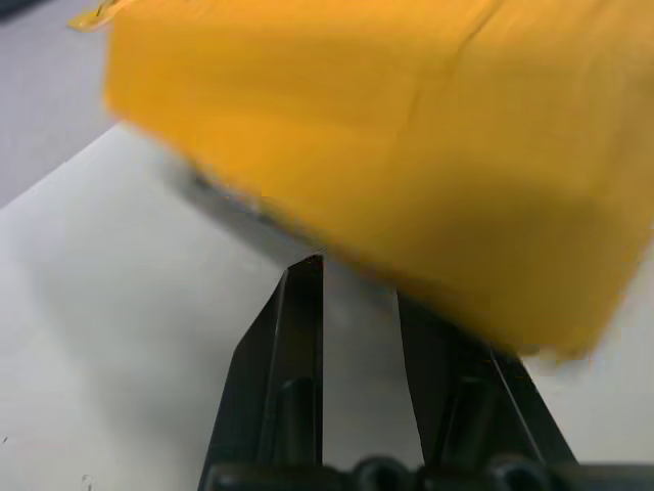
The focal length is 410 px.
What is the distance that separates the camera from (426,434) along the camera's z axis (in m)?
0.074

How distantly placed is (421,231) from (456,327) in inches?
0.77

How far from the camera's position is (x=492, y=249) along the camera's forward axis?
0.073m

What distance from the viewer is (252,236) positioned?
13.8 cm

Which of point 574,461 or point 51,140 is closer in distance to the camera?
point 574,461

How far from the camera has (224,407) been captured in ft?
0.198

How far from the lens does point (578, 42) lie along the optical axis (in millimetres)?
68

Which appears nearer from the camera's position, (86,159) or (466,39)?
(466,39)

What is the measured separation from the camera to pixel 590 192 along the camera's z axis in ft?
0.217

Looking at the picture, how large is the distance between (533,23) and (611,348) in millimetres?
81

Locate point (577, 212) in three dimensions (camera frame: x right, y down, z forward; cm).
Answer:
(4.2, -0.6, 6.7)

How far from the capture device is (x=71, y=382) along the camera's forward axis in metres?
0.118

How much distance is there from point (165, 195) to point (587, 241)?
14.2 cm

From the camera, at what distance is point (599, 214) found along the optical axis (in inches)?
2.62

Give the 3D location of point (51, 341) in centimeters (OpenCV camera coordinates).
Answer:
(-8.8, 3.0, 12.8)

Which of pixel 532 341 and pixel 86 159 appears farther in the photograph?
pixel 86 159
